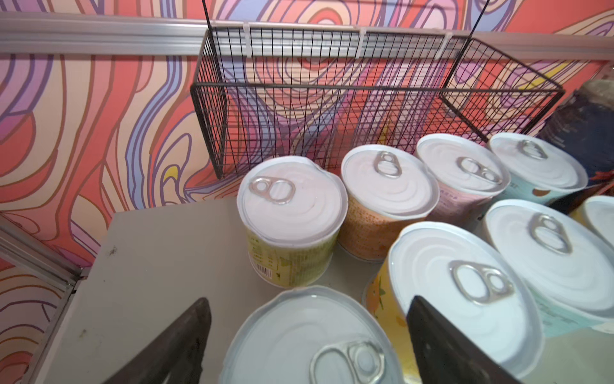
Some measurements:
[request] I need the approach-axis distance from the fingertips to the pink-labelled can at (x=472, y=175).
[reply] 10 cm forward.
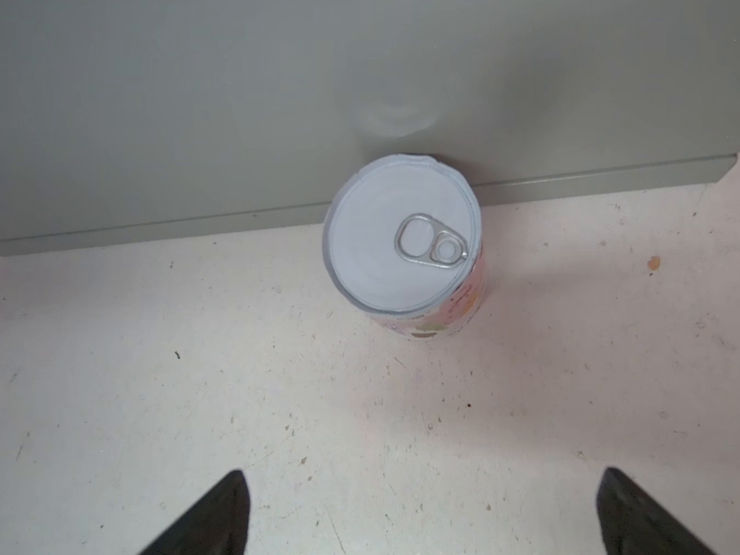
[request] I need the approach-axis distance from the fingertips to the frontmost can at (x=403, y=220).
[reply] 10 cm forward.
